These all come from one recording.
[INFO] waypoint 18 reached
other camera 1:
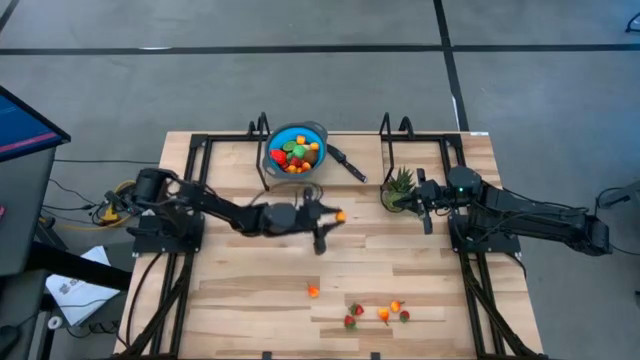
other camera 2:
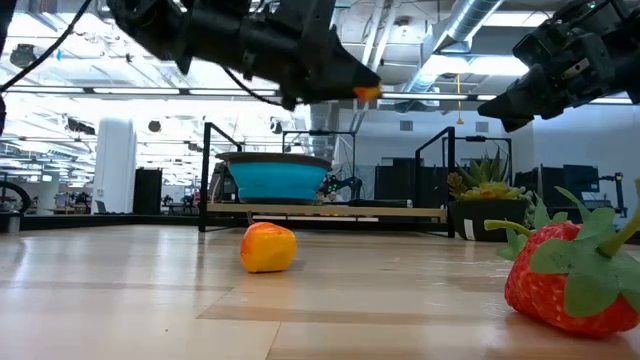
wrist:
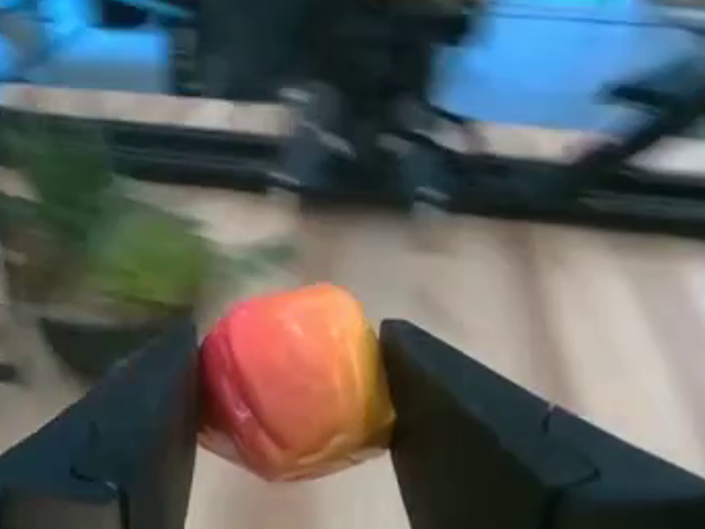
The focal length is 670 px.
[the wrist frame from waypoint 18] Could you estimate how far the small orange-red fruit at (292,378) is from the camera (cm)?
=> approx. 8.8 centimetres
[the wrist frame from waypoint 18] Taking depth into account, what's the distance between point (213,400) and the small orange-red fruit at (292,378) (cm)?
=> approx. 1.3 centimetres
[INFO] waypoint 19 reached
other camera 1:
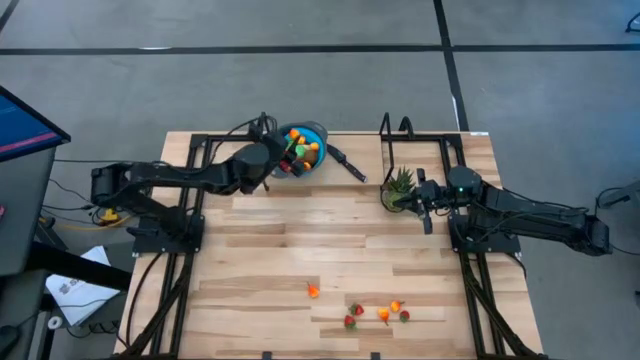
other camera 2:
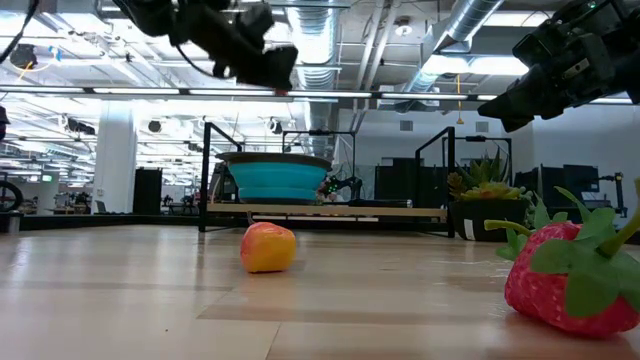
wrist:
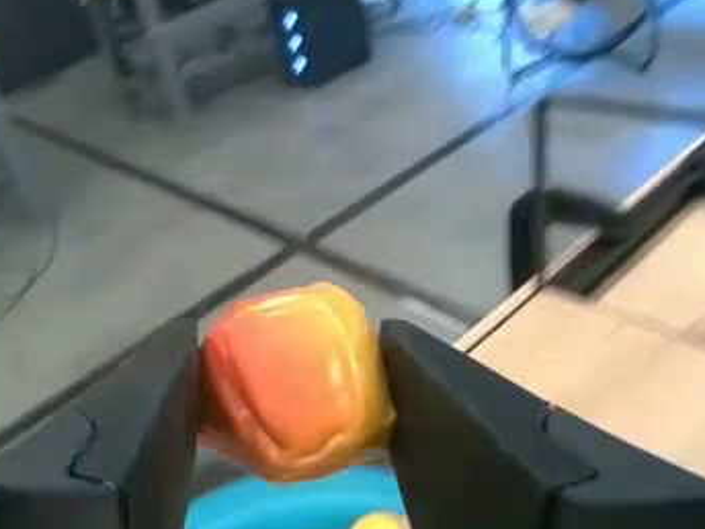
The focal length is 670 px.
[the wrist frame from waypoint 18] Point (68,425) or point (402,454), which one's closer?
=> point (68,425)
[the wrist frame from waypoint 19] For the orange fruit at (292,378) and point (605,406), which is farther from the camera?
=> point (605,406)
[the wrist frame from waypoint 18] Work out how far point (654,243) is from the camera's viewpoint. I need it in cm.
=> approx. 50.7 centimetres
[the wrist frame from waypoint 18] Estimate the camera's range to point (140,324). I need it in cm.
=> approx. 29.6 centimetres
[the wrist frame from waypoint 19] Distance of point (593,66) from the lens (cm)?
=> approx. 290.7 centimetres
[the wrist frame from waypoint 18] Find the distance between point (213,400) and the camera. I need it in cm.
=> approx. 9.2 centimetres
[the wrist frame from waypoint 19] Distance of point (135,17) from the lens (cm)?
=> approx. 335.5 centimetres
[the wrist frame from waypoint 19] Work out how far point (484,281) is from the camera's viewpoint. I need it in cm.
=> approx. 194.7 centimetres
